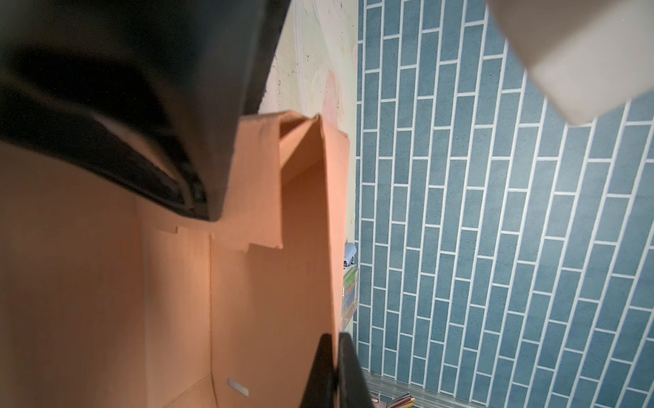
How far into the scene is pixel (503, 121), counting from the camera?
Around 19.3 inches
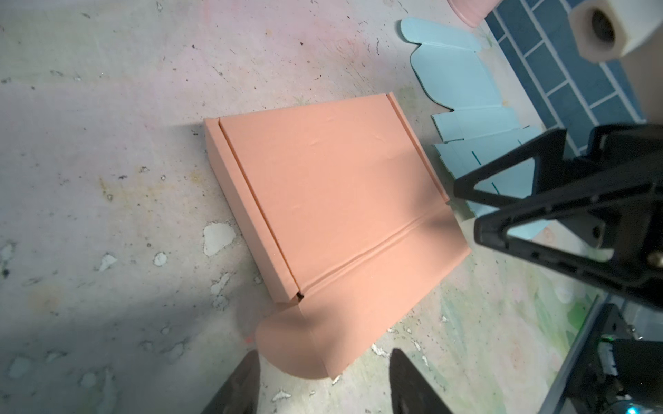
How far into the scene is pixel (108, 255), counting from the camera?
Around 4.9 inches
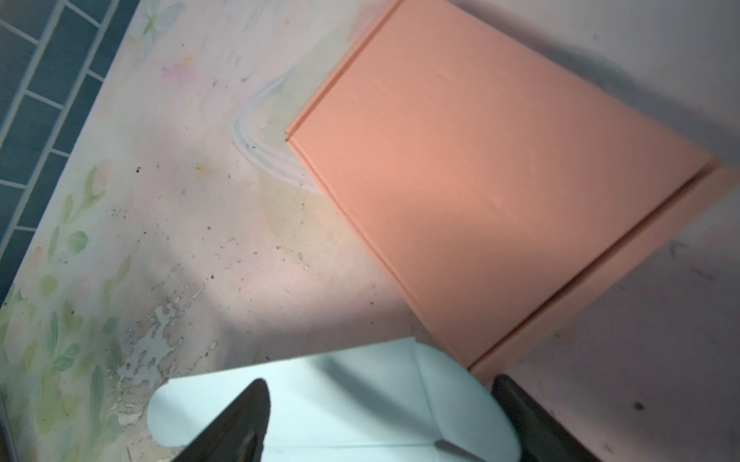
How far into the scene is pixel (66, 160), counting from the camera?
Around 15.6 inches
